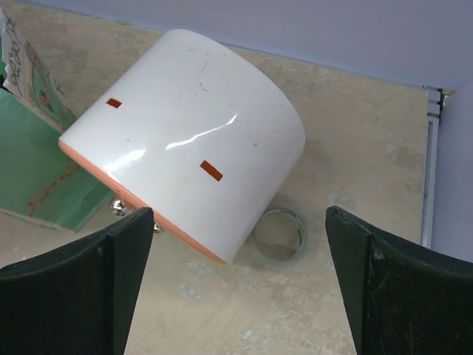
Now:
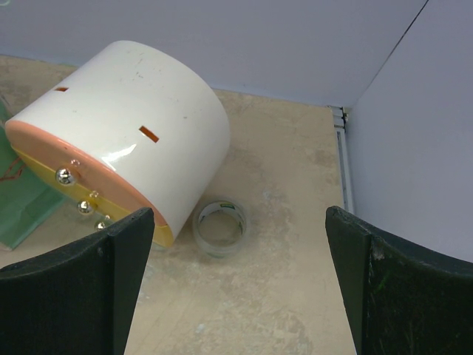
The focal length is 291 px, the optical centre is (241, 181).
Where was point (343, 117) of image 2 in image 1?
[440, 102]
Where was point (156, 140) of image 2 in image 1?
[219, 177]
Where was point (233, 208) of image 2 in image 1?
[294, 216]
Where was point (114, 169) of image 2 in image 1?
[171, 219]
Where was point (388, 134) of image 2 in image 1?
out of view
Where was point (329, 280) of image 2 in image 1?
hidden
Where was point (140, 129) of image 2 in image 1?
[202, 165]
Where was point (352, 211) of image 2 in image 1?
[430, 224]
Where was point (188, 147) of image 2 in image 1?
[256, 180]
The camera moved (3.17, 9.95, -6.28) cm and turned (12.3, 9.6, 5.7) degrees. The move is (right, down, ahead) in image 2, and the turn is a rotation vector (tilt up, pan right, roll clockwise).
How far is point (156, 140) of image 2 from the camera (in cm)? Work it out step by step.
Match in image 1: (219, 177)
Lens distortion: small
Without the rotation = (219, 177) rotated by (-12.3, -9.6, -5.7) degrees = (171, 246)
Disparity in y = 246 − 140 = 106 px
Pixels from centre = 246 − 181 = 65 px
Depth = (focal length × move down − pixels from centre × move ahead) / disparity = (291 × 9.95 − 65 × (-6.28)) / 106 = (2895.45 − (-408.2)) / 106 = 3303.65 / 106 = 31.2 cm
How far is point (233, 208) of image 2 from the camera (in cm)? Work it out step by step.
Match in image 1: (294, 216)
Lens distortion: small
Without the rotation = (294, 216) rotated by (-12.3, -9.6, -5.7) degrees = (252, 278)
Disparity in y = 278 − 208 = 70 px
Pixels from centre = 278 − 181 = 97 px
Depth = (focal length × move down − pixels from centre × move ahead) / disparity = (291 × 9.95 − 97 × (-6.28)) / 70 = (2895.45 − (-609.16)) / 70 = 3504.61 / 70 = 50.1 cm
